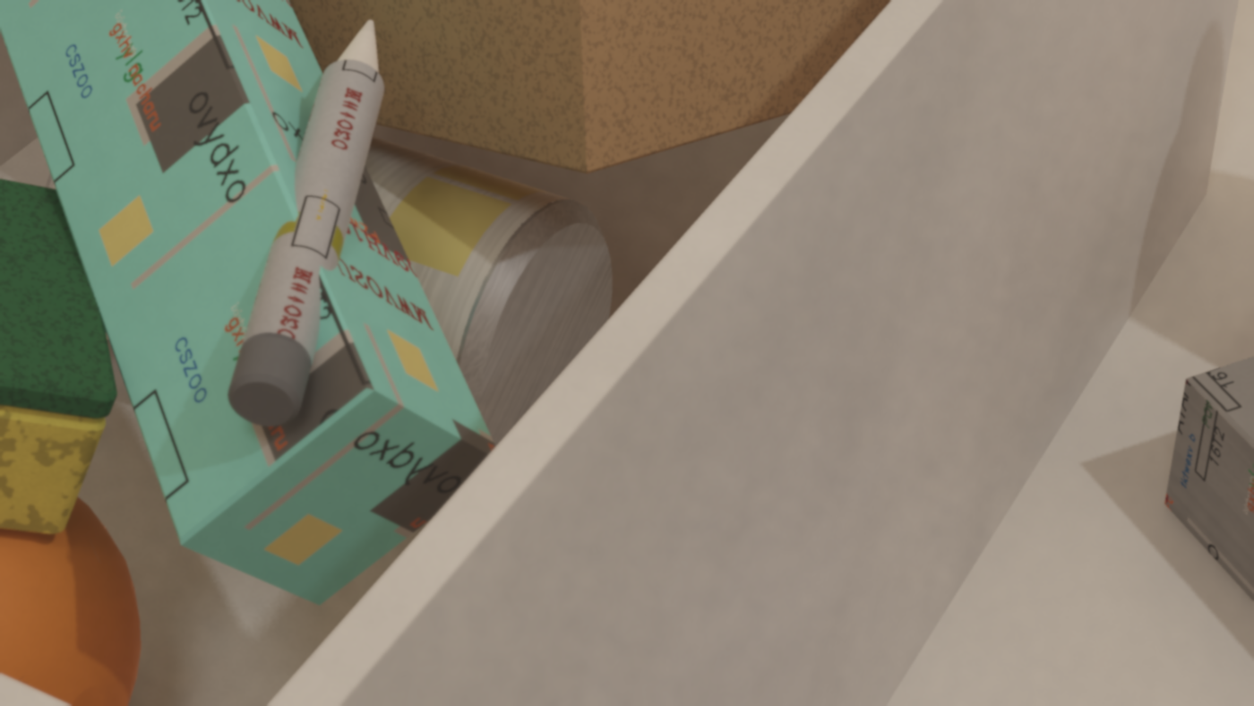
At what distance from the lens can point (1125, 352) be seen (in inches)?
23.10

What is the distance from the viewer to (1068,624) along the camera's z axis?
20.34 inches

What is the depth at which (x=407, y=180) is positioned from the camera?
530mm

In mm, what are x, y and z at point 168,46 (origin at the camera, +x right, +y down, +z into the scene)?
(-87, -59, 456)

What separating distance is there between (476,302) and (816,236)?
0.148m

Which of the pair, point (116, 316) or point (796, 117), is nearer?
point (796, 117)

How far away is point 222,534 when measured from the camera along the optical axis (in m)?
0.410

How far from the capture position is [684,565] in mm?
365

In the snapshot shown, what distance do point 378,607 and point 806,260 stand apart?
0.366 ft

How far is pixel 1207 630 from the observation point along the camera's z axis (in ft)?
1.689

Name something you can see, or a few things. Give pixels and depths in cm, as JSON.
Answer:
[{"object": "marker", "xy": [309, 239], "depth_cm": 41.7}]

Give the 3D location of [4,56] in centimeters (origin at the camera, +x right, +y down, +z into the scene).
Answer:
(-16.7, -7.9, 64.0)

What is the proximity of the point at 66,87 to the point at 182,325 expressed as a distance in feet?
0.229

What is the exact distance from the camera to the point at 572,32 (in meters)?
0.469

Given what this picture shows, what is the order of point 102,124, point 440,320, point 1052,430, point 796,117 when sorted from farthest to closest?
point 1052,430 > point 440,320 > point 102,124 > point 796,117

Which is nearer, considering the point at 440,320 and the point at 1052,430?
the point at 440,320

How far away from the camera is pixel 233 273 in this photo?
0.424 metres

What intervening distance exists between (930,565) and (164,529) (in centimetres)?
17.4
